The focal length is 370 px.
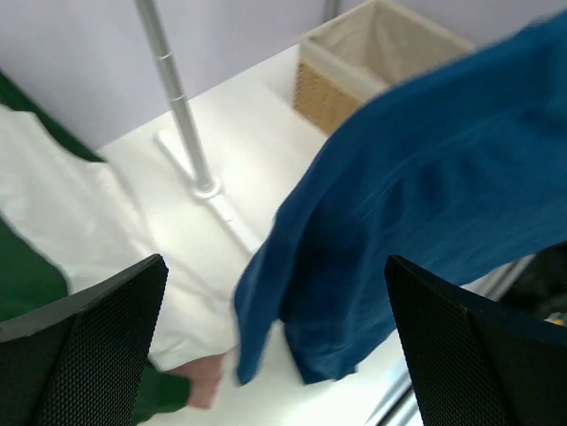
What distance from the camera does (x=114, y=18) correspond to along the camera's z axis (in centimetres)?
63.7

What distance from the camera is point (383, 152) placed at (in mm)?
137

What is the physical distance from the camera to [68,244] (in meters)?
0.403

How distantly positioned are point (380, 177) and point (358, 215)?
1.9cm

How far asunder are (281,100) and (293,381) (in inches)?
24.24

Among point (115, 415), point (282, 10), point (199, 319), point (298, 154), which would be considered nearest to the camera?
point (115, 415)

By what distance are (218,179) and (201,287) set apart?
225 millimetres

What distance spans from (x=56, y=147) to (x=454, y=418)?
1.904 ft

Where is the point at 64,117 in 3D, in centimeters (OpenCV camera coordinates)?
(-41.0, -17.8, 69.0)

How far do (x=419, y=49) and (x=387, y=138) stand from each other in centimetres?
78.3

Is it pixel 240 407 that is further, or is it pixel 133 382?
pixel 240 407

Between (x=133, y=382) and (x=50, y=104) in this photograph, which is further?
(x=50, y=104)

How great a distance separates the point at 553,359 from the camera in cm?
6.1

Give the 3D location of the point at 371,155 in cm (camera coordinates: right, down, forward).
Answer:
(3.2, -2.1, 13.7)

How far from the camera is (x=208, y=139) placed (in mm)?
811

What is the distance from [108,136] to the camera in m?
0.783

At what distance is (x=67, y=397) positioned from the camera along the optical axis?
0.081 meters

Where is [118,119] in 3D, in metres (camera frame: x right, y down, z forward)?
(-0.345, -0.195, 0.776)

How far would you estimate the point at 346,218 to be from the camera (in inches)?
6.06

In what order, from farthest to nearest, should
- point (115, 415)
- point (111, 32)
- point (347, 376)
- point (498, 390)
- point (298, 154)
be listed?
point (298, 154), point (111, 32), point (347, 376), point (115, 415), point (498, 390)

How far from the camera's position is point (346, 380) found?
56.0 centimetres

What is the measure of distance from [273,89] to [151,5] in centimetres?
52.1

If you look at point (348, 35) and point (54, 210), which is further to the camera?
point (348, 35)
